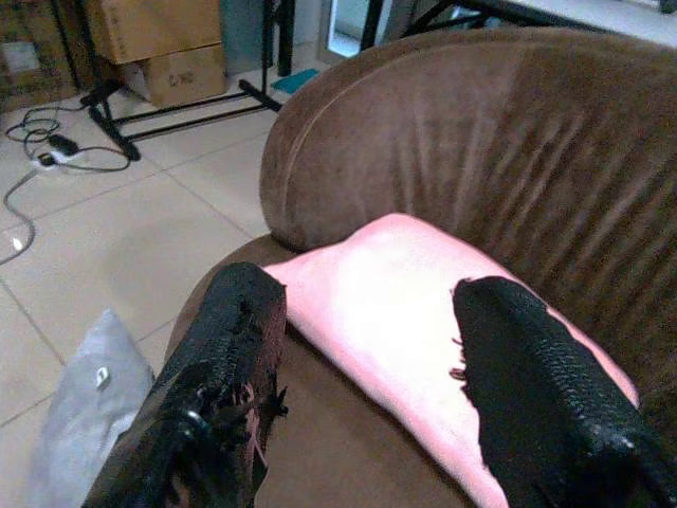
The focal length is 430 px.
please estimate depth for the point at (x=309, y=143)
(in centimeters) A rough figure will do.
59 cm
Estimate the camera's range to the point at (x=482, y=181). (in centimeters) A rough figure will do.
62 cm
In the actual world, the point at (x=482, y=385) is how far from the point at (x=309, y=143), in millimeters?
539 mm
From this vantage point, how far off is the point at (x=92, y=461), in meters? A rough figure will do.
0.44 m
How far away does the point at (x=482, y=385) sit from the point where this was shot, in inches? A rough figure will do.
3 in
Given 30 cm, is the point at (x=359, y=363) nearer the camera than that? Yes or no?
no
